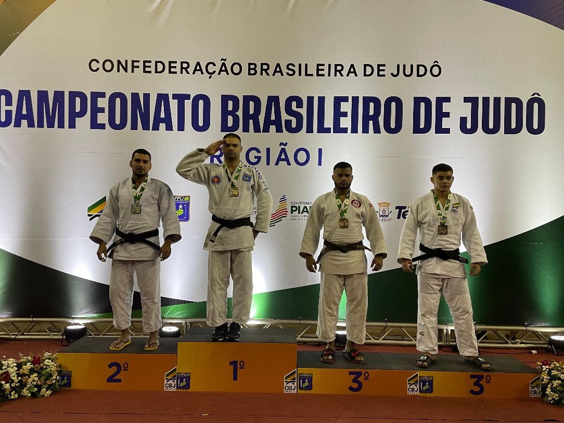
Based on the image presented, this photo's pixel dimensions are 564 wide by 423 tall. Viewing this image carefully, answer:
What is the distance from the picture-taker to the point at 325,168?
484 cm

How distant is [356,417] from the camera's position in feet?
10.1

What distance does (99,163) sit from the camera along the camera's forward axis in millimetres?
4771

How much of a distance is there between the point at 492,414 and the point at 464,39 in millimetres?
3734

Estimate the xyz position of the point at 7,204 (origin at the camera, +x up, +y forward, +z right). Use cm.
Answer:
(7, 476, -296)

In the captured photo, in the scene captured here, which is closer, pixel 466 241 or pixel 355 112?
pixel 466 241

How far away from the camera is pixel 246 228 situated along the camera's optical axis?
3617mm

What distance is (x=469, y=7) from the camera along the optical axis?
4.87 m

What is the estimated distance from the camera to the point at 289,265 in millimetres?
4862

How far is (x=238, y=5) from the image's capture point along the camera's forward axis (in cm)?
482

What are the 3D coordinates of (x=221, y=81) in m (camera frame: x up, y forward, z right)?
(1.41, 4.82, -0.65)

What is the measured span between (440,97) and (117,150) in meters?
3.55

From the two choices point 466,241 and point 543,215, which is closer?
point 466,241

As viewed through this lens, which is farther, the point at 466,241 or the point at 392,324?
the point at 392,324

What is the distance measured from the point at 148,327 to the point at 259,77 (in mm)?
2813

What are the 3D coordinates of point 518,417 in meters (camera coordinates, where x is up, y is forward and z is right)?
(-1.42, 3.13, 1.63)

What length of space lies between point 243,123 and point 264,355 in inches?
97.6

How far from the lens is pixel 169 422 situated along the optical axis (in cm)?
292

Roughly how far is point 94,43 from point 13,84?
38.4 inches

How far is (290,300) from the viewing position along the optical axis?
4889 mm

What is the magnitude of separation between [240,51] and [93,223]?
2.45 meters
